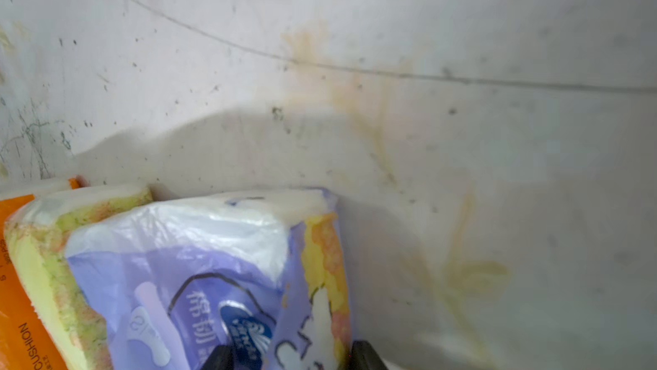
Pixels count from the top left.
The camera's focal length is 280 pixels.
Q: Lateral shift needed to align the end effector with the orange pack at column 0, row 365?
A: Close to 16.4 centimeters left.
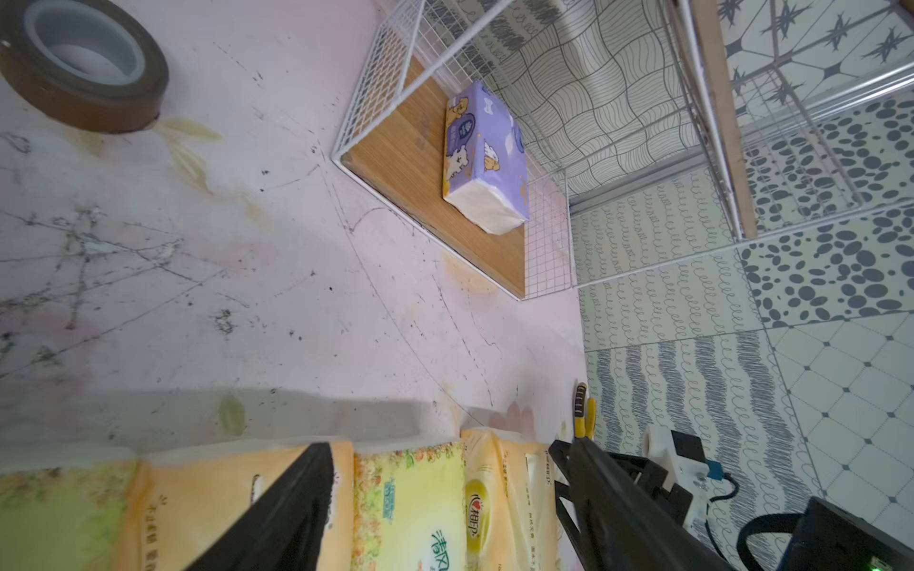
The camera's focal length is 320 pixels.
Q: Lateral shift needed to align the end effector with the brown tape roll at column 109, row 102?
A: Close to 16.2 centimeters left.
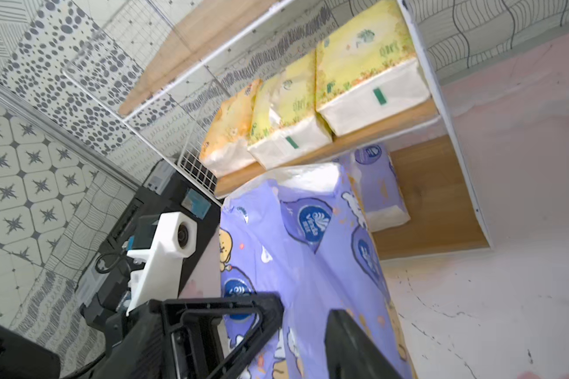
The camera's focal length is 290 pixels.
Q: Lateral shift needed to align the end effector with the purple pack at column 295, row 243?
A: Close to 3.2 centimeters right.
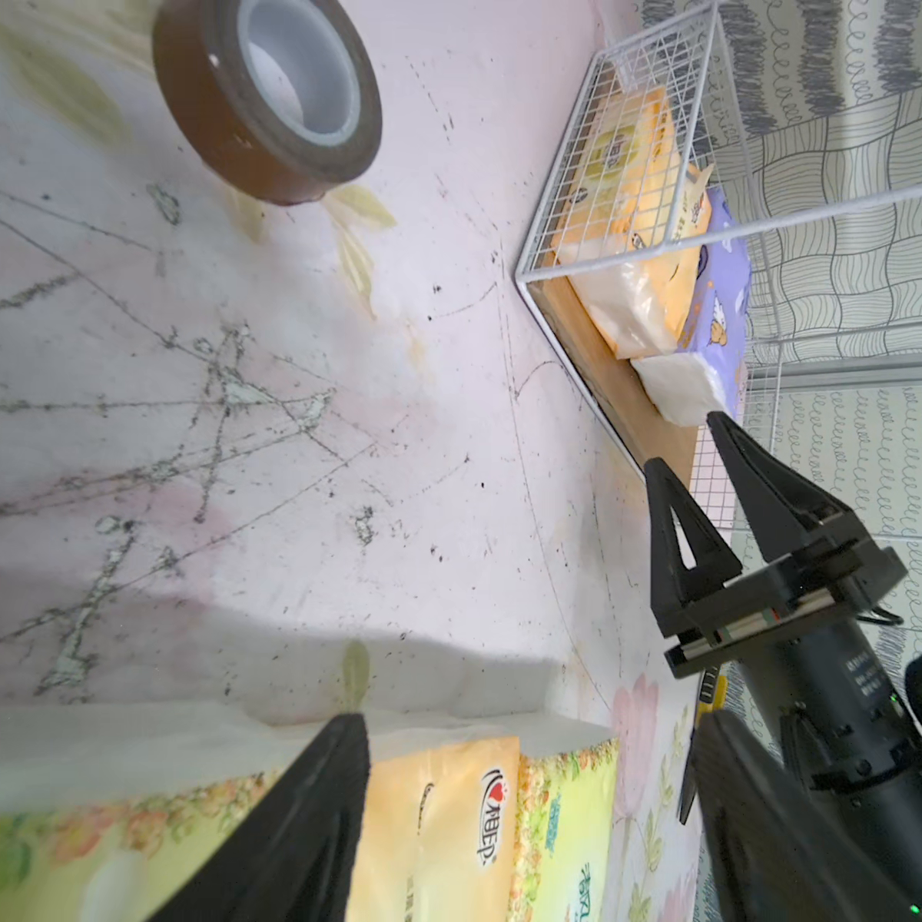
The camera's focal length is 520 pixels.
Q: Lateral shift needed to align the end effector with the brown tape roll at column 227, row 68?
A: Close to 7.7 centimeters left.
